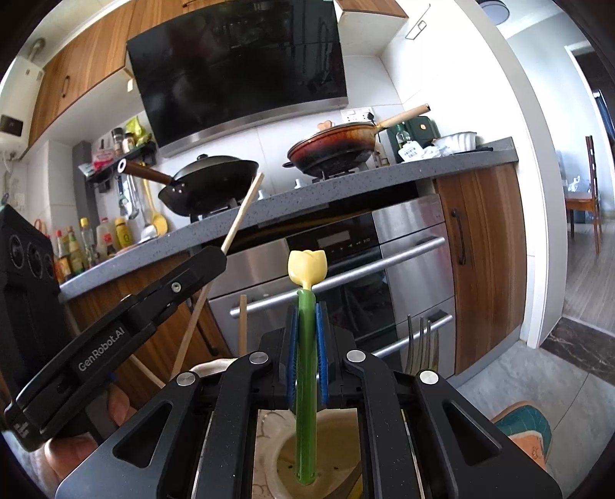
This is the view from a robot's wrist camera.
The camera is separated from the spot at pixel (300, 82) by 33.3 inches.
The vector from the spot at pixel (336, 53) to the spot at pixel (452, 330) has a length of 46.4 inches.
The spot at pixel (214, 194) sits 26.1 inches from the camera.
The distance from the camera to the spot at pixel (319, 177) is 30.1 inches.
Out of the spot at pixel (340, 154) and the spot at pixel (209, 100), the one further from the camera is the spot at pixel (209, 100).
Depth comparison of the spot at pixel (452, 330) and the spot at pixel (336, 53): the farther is the spot at pixel (336, 53).
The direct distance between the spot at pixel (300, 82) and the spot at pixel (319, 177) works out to 20.0 inches.
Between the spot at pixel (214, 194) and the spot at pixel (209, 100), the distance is 19.8 inches.
